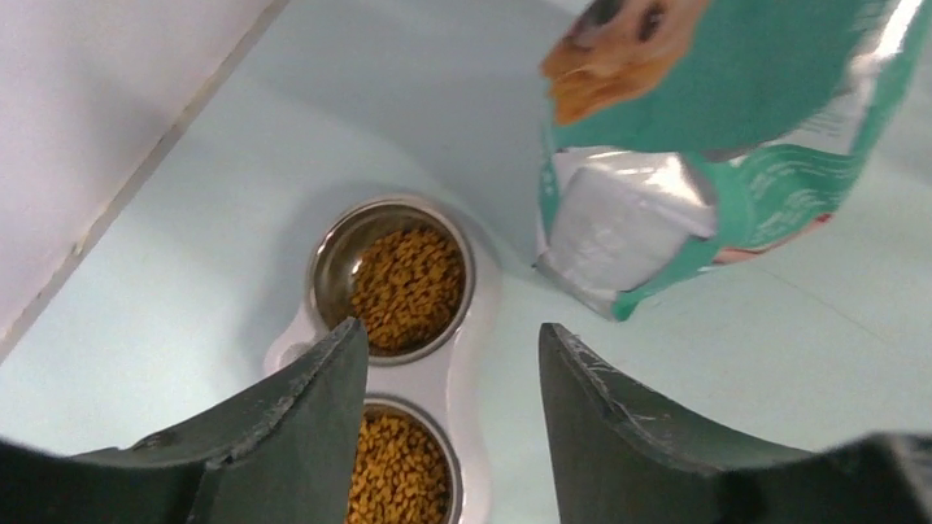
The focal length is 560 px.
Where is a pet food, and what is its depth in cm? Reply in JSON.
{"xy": [728, 69], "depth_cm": 19.9}
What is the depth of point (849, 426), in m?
0.401
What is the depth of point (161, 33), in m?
0.502
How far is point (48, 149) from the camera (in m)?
0.475
